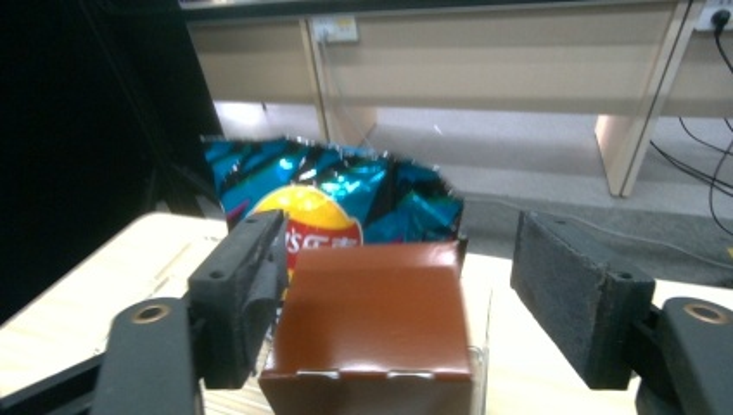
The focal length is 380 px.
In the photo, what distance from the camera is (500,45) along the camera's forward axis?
1263 millimetres

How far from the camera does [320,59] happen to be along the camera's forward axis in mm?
1495

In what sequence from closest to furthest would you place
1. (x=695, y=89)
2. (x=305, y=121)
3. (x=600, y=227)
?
(x=695, y=89), (x=600, y=227), (x=305, y=121)

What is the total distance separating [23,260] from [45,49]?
1.917ft

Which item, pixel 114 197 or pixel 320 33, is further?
pixel 320 33

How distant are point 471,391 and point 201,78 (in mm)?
1304

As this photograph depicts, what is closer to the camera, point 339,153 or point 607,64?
point 339,153

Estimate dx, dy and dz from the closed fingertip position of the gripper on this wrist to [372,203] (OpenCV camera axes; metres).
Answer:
(-0.006, -0.009, 0.055)

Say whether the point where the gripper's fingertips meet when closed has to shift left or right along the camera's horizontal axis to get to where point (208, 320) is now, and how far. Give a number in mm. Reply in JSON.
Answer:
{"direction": "left", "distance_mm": 39}

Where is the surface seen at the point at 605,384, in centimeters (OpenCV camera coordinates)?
(4.8, 3.5, 7.4)

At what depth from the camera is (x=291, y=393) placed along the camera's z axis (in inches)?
3.53

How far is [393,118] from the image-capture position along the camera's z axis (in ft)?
7.314

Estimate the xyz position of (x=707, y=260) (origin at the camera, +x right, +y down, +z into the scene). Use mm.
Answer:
(1072, 163, 1172)

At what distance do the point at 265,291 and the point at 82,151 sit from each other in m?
1.356

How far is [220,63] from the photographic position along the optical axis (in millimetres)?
1654

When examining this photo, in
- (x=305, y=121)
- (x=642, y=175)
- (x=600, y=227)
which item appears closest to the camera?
(x=600, y=227)

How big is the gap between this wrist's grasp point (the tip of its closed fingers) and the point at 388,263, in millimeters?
12

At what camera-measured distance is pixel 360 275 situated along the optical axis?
0.114 m

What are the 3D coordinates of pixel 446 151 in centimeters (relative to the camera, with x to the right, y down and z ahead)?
(40.0, -28.2, 186.7)

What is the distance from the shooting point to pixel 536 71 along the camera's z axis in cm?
127.2

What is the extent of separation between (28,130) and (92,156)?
17.5 centimetres

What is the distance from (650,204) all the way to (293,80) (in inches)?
58.30

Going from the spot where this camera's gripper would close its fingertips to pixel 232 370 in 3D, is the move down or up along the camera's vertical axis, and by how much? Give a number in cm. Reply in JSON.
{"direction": "down", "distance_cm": 2.6}

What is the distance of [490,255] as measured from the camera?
1.295 metres

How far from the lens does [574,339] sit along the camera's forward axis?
78mm

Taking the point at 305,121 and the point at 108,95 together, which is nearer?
the point at 108,95

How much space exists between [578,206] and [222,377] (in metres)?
1.599
